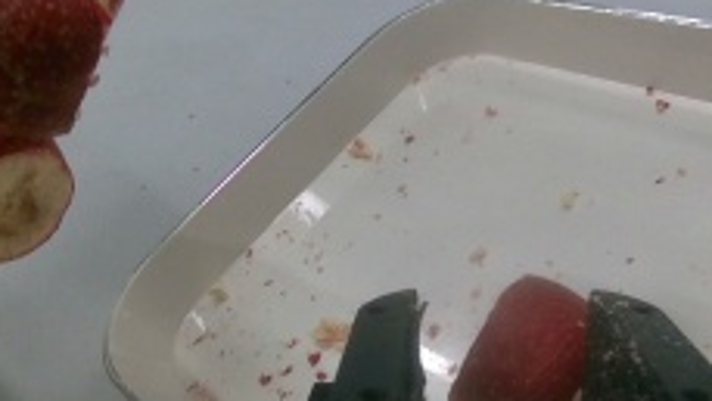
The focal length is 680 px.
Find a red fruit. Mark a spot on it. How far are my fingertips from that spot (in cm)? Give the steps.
Where the fingertips would meet: at (497, 343), depth ≈ 11.2 cm
Red fruit: at (523, 362), depth ≈ 9.7 cm
Forward = object depth - fingertip depth = 9.7 - 11.2 = -1.5 cm
Right of the fingertips ≈ 0.3 cm
Down from the fingertips ≈ 0.2 cm
Distance = sqrt(forward^2 + right^2 + down^2) = sqrt((-1.5)^2 + 0.3^2 + 0.2^2) = 1.5 cm
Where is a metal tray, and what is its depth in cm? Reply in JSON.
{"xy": [648, 156], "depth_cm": 16.2}
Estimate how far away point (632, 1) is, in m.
0.203
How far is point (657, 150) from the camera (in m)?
0.162
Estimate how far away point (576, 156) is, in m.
0.170
